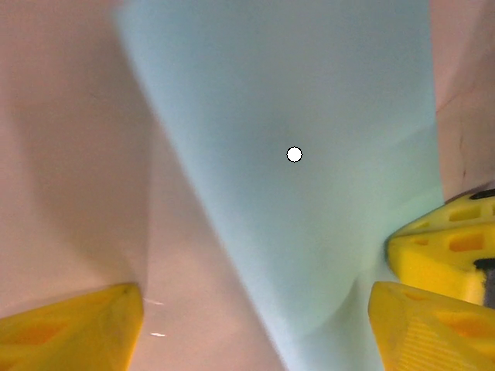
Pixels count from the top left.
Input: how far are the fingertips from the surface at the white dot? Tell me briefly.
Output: 4.6 cm.
